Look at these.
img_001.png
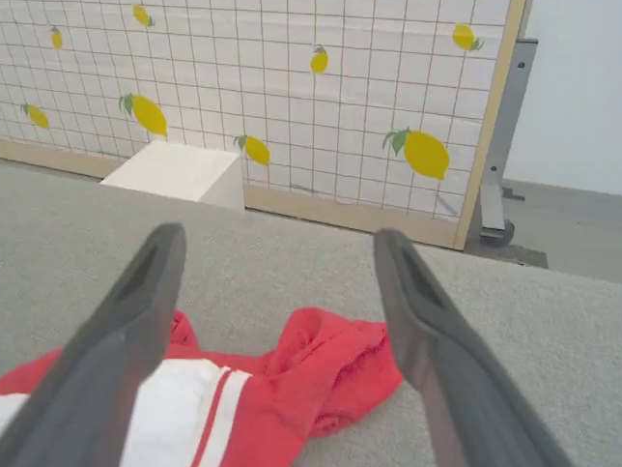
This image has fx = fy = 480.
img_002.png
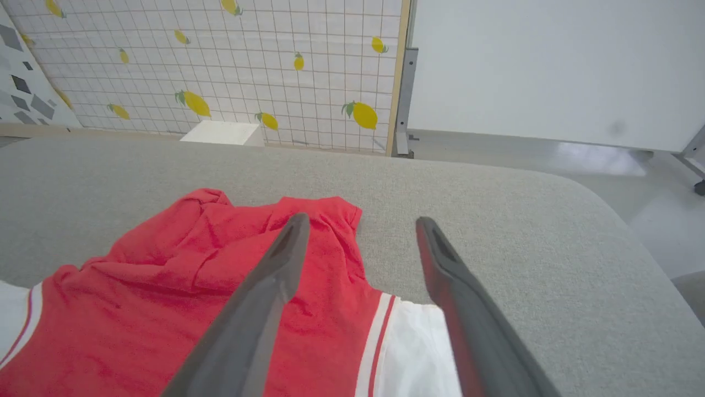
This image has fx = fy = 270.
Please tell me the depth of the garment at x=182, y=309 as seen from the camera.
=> About 0.229 m.
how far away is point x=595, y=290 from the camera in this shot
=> About 0.268 m.
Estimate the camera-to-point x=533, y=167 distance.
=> About 1.068 m.
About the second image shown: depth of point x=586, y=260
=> About 0.297 m.
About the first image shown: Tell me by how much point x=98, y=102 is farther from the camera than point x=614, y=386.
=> About 0.725 m.
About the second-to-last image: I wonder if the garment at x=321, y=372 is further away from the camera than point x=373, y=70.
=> Nope.
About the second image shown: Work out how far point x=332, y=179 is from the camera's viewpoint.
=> About 0.387 m.
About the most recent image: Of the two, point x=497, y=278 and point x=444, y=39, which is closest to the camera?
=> Point x=497, y=278.
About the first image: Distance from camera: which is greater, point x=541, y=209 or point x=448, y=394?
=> Point x=541, y=209.
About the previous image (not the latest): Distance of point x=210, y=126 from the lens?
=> About 0.992 m.
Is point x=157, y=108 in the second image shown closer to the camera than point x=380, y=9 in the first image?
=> Nope.
